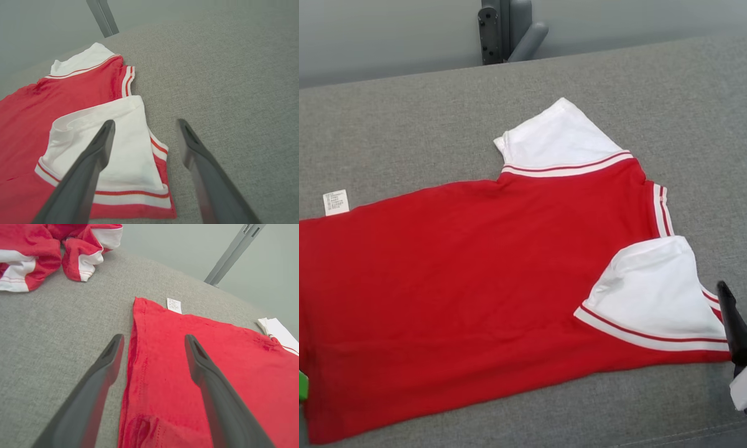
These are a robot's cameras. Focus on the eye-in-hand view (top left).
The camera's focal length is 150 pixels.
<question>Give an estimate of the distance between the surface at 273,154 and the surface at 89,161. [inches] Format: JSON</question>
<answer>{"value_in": 6.1}</answer>
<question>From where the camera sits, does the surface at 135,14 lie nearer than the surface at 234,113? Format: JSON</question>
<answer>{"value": false}</answer>
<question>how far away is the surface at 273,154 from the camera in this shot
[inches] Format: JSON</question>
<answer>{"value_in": 5.5}</answer>
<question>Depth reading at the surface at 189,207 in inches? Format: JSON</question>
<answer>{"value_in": 5.3}</answer>
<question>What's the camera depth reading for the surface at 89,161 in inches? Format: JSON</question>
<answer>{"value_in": 2.9}</answer>
